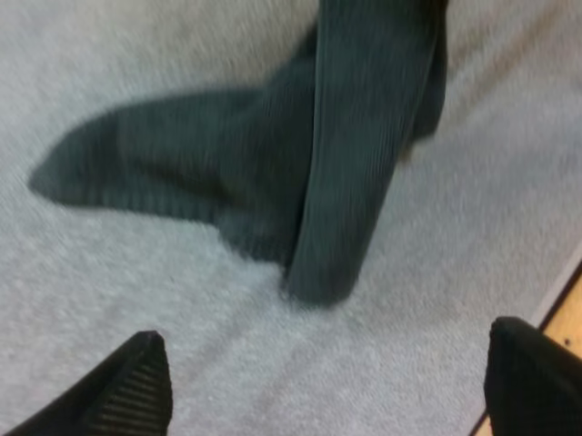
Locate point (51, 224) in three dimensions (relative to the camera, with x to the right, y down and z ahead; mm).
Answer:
(-161, -2, 357)

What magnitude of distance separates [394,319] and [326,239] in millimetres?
67

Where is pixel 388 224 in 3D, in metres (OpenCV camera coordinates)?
(0.058, -0.002, 0.378)

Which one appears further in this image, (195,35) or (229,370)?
(195,35)

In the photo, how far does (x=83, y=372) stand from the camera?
324 mm

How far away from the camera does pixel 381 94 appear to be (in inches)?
14.05

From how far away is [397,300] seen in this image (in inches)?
14.08

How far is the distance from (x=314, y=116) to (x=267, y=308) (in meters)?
0.128

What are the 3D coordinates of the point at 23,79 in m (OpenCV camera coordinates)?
(-0.200, -0.106, 0.398)

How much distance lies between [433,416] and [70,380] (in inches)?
8.38

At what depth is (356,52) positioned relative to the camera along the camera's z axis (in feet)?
1.161

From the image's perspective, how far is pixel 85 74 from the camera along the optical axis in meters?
0.404

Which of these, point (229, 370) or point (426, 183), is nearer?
point (229, 370)

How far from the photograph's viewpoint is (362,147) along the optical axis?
1.160 feet

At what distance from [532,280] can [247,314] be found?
19.0cm

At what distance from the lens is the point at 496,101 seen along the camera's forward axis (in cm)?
42.6

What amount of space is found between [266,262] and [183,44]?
0.187 metres

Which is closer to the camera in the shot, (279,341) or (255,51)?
(279,341)

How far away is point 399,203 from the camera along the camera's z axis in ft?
1.263

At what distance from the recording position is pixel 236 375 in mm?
330

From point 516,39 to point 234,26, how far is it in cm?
22.7
